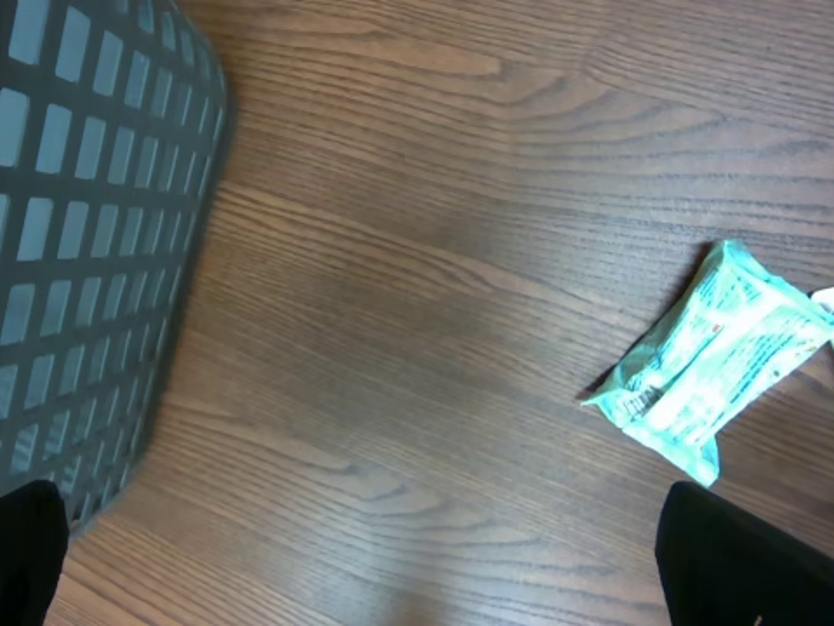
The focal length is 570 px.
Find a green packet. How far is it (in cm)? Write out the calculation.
Position in the image: (744, 327)
Edge pixels: (646, 445), (780, 278)
Span in pixels = √((780 − 646)² + (445 − 278)²) = 214 px
True span ≈ 11.6 cm
Distance from the camera = focal length × true span / span in pixels = 570 × 11.6 / 214 = 30.9 cm
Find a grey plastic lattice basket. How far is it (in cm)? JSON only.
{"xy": [42, 119], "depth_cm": 20.7}
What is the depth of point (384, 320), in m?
0.387
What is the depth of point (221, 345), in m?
0.419
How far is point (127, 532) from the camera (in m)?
0.457
